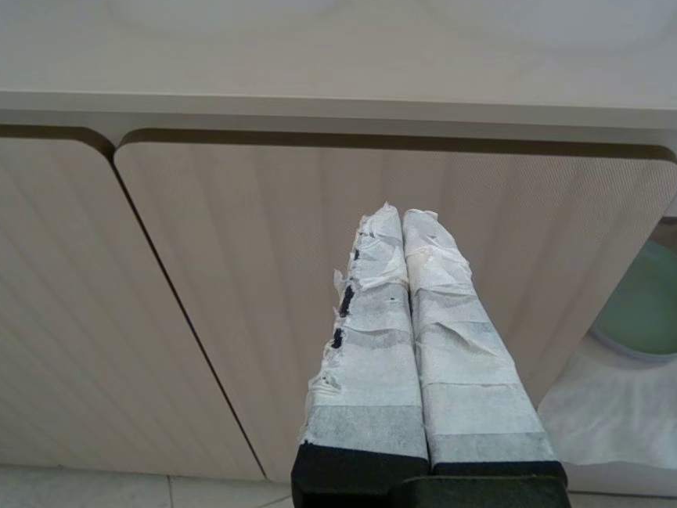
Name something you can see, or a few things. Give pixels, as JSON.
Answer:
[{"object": "ribbed cabinet door", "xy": [402, 200]}]

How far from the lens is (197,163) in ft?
1.166

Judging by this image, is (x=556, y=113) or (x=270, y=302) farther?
(x=270, y=302)

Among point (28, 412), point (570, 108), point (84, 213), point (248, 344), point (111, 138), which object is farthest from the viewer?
point (28, 412)

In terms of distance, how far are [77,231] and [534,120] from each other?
36.0 cm

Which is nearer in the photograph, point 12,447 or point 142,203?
point 142,203

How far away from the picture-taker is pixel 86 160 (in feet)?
1.184

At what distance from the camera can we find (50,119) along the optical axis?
1.142ft

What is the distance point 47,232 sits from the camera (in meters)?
0.429

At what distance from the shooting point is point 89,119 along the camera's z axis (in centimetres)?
34.5

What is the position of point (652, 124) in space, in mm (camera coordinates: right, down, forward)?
(195, -81, 307)

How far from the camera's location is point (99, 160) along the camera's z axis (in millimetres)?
359

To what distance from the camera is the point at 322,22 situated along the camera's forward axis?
37.7 centimetres

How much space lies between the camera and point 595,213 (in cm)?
36.2

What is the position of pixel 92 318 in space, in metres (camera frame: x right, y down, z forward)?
(-0.254, 0.067, 0.535)

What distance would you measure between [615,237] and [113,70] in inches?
14.96

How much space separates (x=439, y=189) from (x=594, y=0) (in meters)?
0.203

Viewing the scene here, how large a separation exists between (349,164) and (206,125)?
0.098 meters
